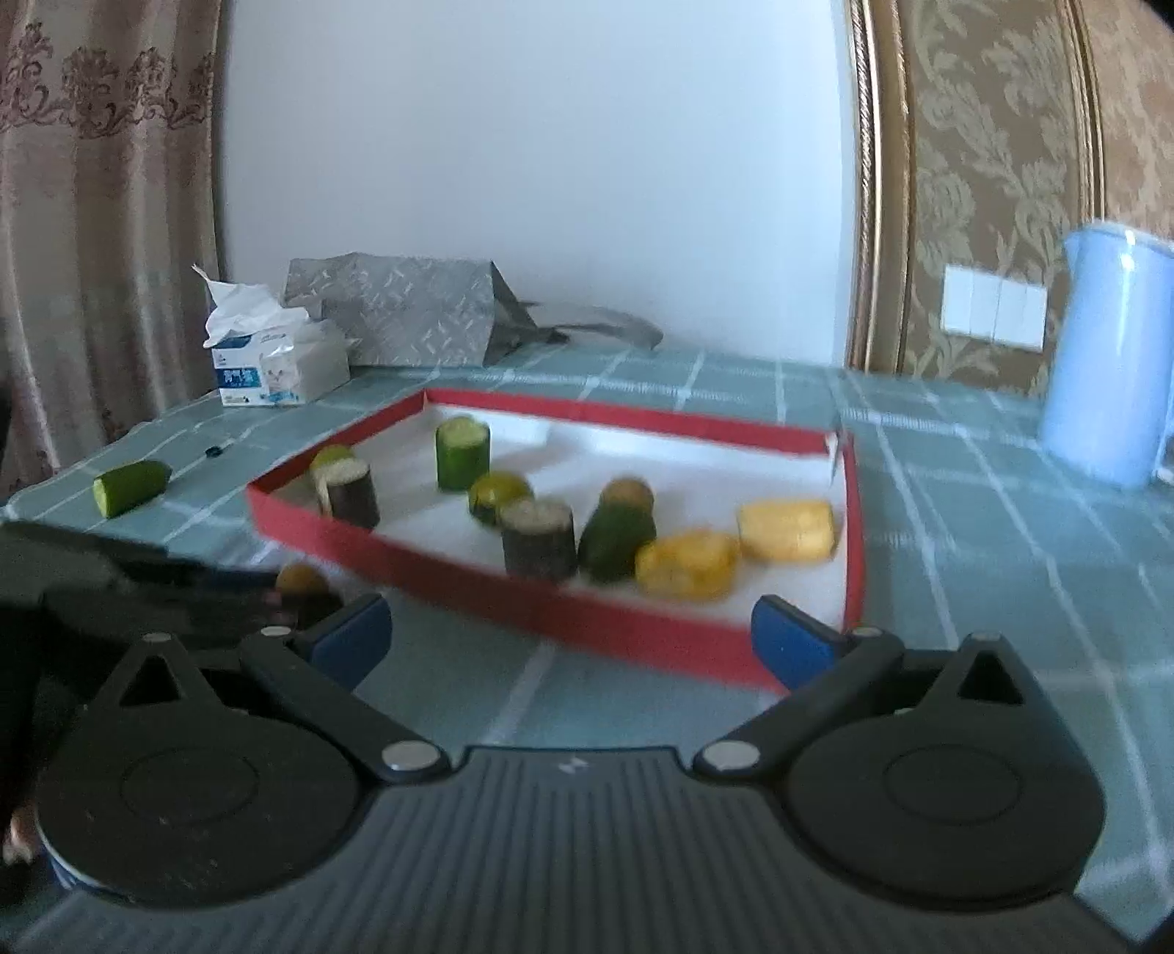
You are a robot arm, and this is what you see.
<question>The green fruit seen at 617,531: how long? Report lengths in inches. Number only.</question>
<answer>1.6</answer>
<question>From the camera's point of view, is the tray or the green fruit seen at 617,531 farther away?</question>
<answer>tray</answer>
